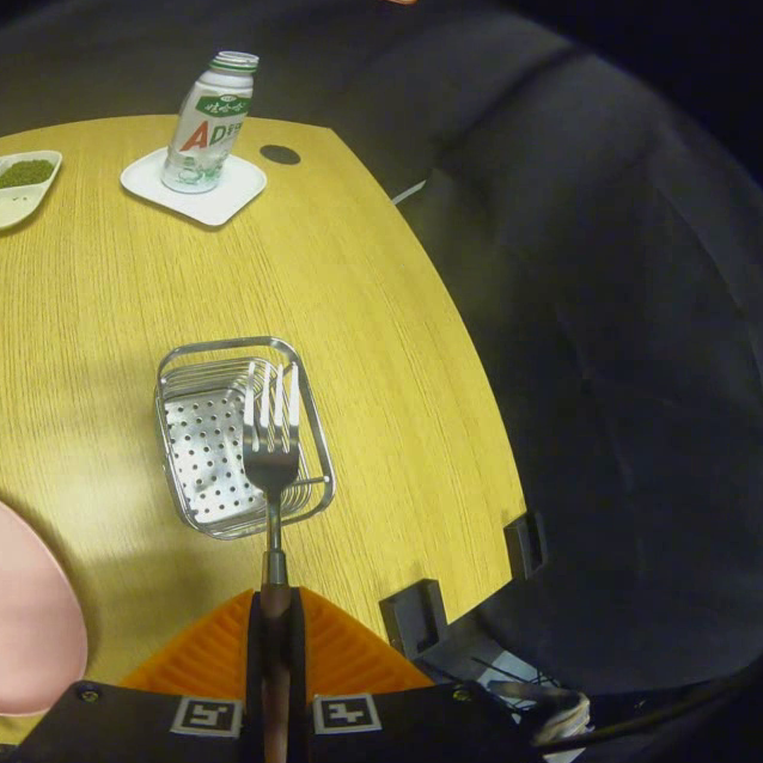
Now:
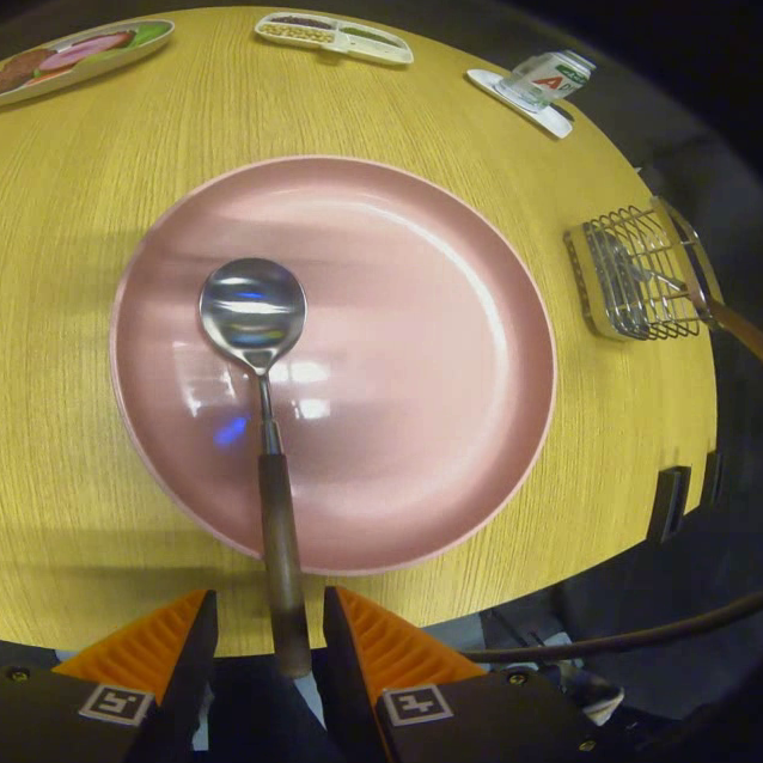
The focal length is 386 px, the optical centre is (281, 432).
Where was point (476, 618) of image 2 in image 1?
hidden
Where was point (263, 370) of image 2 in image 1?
out of view
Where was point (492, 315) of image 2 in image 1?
[21, 555]
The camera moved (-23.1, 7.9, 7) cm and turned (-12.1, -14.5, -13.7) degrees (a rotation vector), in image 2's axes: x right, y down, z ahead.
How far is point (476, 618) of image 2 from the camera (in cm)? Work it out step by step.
In image 1: hidden, so can't triangulate
Depth ≈ 126.9 cm
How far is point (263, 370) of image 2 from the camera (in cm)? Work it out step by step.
In image 1: out of view, so can't triangulate
Depth ≈ 15.1 cm
